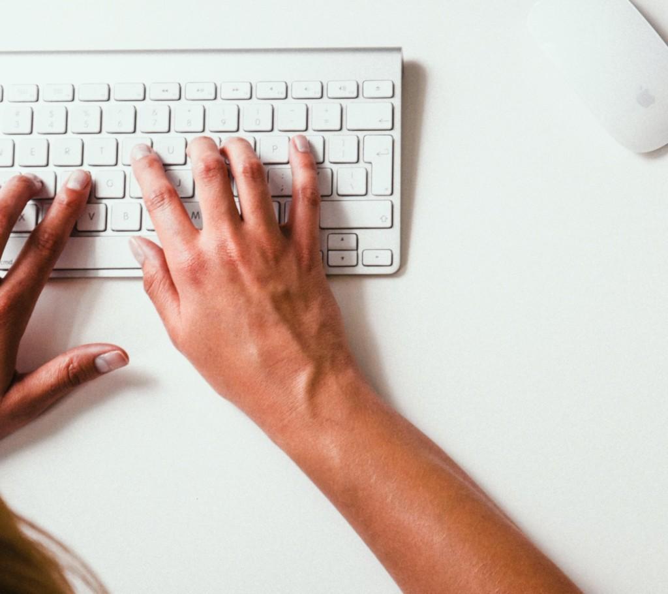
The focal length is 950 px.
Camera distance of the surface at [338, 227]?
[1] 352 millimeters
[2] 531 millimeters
2
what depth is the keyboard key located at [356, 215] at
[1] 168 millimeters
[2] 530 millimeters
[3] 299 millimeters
2
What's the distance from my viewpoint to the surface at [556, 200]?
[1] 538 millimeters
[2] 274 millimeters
1
